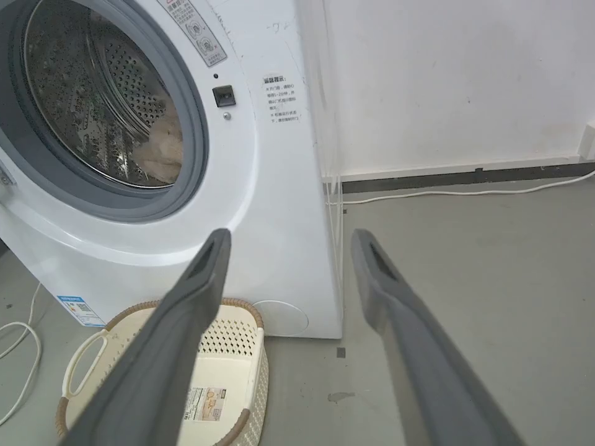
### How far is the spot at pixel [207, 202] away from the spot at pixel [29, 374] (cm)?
~64.3 cm

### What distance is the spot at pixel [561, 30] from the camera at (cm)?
~67.0 cm

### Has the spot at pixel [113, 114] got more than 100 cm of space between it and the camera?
no

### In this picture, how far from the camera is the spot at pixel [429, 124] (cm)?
~83.3 cm

